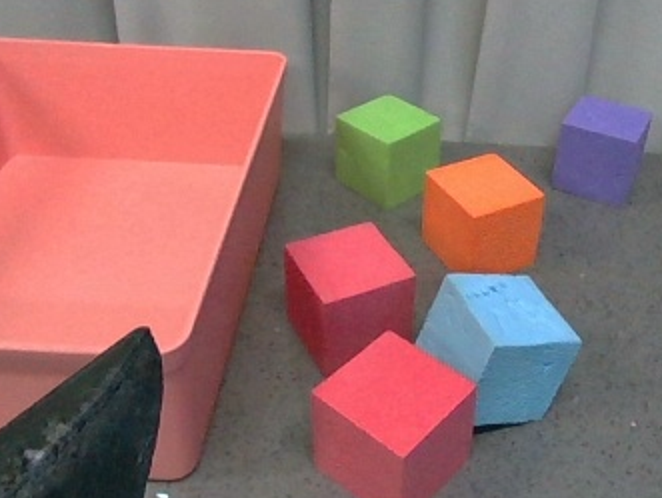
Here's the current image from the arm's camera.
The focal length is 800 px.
How far back from the lens is point <131, 305>? No need to be exact.
Answer: 534 mm
what is distance of point <277, 173> to the camera
No need to be exact.
Answer: 631 mm
Between point <267, 301> and point <115, 57>, which is further from where the shot was taken?
Answer: point <115, 57>
